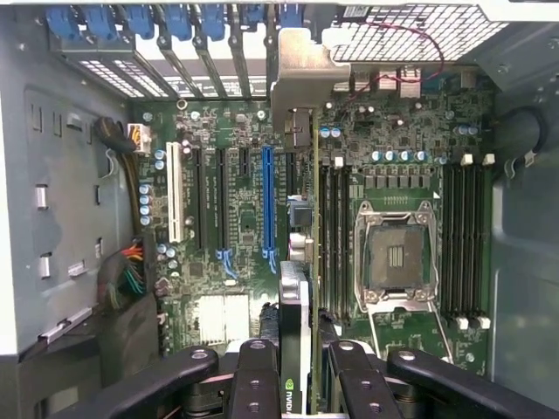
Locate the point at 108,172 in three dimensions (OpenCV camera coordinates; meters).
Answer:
(-0.133, -0.032, 0.267)

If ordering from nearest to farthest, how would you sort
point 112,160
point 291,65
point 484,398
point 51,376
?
point 484,398, point 291,65, point 51,376, point 112,160

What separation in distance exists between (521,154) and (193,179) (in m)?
0.278

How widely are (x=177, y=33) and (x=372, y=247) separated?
0.230 meters

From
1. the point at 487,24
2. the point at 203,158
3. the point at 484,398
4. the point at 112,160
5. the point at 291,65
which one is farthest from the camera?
the point at 203,158

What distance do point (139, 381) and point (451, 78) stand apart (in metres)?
0.327

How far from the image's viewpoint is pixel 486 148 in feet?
1.024

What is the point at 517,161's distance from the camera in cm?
28.5

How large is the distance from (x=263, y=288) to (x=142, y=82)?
19.6cm

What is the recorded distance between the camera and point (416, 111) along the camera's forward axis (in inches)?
12.14

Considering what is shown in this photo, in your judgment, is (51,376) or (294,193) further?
(294,193)

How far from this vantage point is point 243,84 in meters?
0.264

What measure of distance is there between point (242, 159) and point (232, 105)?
5.0 centimetres

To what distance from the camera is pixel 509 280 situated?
298 millimetres

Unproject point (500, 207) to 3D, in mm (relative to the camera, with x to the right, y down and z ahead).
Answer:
(201, -6, 310)

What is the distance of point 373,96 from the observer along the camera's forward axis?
299mm

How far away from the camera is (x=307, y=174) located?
1.007 feet

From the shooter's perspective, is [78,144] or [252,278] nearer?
[78,144]

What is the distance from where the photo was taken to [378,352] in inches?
12.59

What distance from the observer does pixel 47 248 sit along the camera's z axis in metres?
0.192

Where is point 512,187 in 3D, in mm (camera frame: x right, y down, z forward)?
(202, -23, 294)

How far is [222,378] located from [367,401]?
0.040 m

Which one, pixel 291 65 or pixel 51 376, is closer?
pixel 291 65
